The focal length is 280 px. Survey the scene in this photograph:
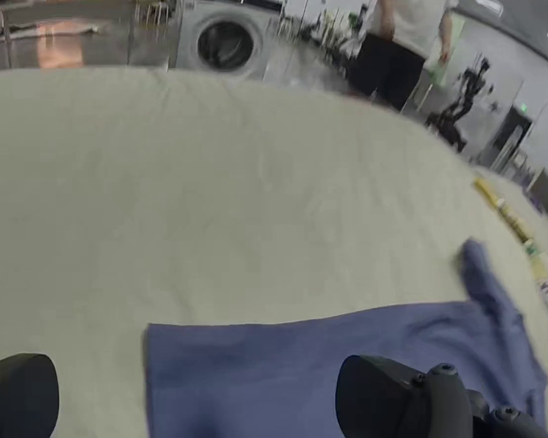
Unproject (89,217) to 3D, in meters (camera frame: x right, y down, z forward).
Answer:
(-0.172, -0.003, 0.223)

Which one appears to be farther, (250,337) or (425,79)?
(425,79)

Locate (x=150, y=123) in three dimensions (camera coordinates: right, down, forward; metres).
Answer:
(-0.180, -0.149, 0.378)

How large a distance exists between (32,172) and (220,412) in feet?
1.021

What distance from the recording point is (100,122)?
1.127 ft

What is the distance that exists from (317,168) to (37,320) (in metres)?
0.411

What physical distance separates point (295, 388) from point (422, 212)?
40.6 centimetres

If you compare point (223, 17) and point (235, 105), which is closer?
point (235, 105)

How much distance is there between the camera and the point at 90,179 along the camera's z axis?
0.256 metres

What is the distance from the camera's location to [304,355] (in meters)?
0.206

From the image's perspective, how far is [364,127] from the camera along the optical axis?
701 mm

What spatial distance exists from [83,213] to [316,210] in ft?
0.884

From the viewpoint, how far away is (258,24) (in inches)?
56.80

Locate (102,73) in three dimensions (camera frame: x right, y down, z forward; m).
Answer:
(-0.365, -0.340, 0.490)

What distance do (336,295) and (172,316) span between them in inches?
6.23

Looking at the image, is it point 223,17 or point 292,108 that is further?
point 223,17

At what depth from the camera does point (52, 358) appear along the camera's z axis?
13.0 centimetres

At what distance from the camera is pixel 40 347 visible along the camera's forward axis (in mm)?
130

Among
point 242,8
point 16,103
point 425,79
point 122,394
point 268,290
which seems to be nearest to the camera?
point 122,394

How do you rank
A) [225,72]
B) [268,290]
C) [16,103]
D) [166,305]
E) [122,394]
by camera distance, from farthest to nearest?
[225,72]
[16,103]
[268,290]
[166,305]
[122,394]

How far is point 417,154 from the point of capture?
0.718 m

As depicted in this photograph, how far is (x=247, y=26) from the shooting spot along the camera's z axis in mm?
1439

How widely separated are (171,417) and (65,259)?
0.504ft
